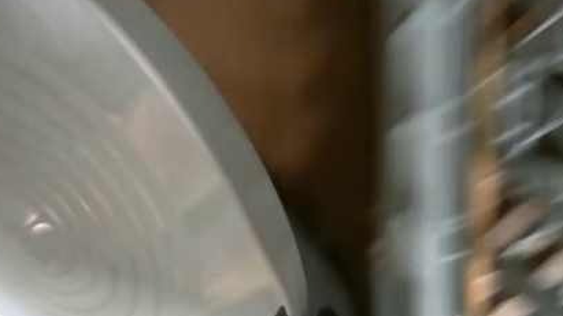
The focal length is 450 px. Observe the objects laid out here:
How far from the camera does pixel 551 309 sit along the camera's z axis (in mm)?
244

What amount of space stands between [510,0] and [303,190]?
0.149 m

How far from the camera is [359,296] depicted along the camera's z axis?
258 millimetres

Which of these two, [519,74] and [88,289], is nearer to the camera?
[88,289]

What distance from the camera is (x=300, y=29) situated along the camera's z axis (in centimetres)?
25.0

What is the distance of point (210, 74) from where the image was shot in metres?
0.257

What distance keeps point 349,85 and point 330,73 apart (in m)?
0.013

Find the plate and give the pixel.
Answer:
(51, 196)

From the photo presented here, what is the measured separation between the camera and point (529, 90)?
0.223 m

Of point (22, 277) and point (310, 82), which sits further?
point (310, 82)

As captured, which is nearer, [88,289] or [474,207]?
[88,289]

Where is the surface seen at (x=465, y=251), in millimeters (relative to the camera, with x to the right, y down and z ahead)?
(99, 50, 234)

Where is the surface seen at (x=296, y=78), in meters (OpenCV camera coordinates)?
(0.009, -0.045, 0.252)

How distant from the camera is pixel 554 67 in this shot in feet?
0.724

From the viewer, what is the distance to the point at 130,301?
13.2 centimetres

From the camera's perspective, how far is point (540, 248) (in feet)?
0.795

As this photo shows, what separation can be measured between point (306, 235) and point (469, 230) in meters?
0.090

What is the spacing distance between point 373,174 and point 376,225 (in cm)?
2.9
